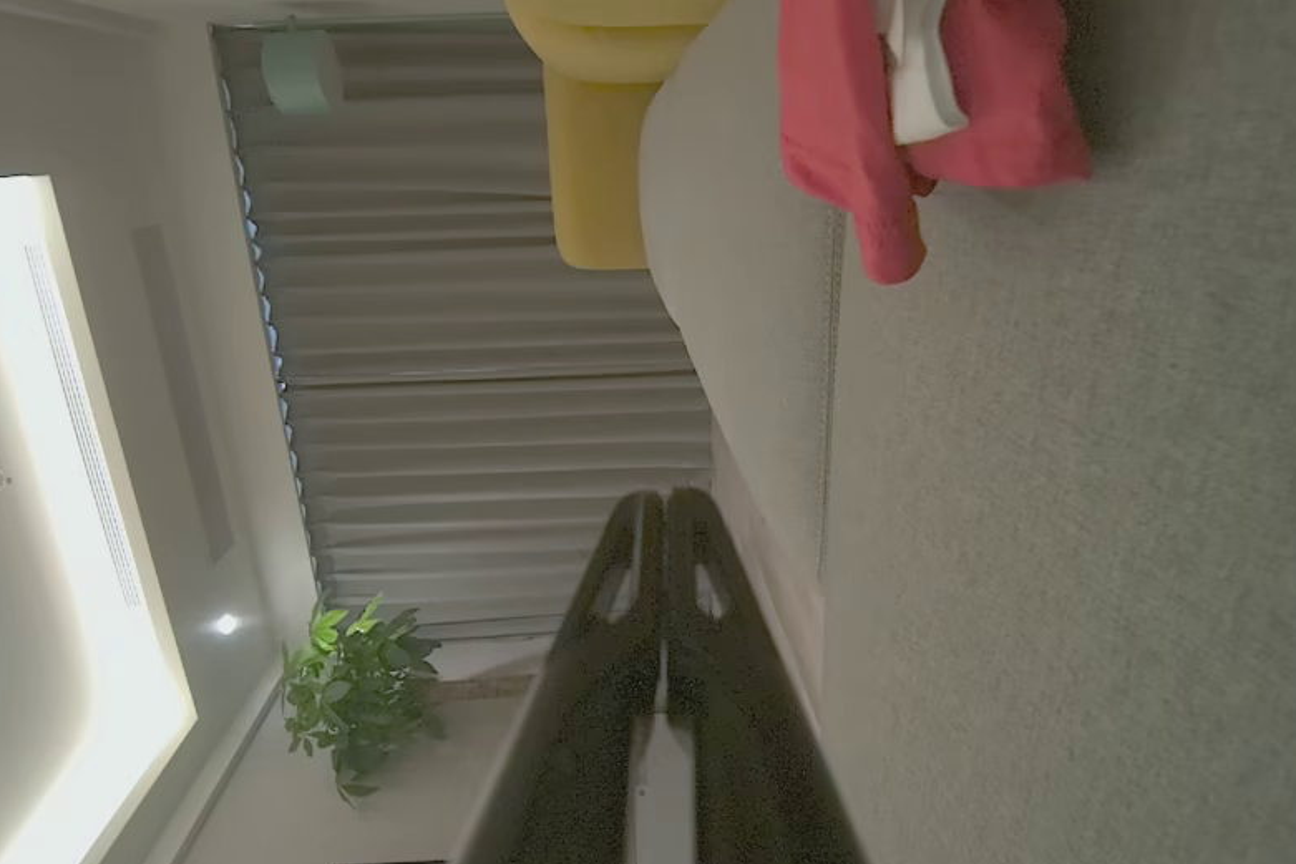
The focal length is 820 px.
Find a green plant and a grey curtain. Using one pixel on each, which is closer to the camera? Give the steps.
Green plant: pixel (355, 684), depth: about 331.3 cm
Grey curtain: pixel (490, 335), depth: about 377.7 cm
Comparison: 331.3 < 377.7
Closer to the camera: green plant
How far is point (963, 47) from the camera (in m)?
0.170
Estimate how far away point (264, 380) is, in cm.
369.9
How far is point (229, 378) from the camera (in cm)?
368.1
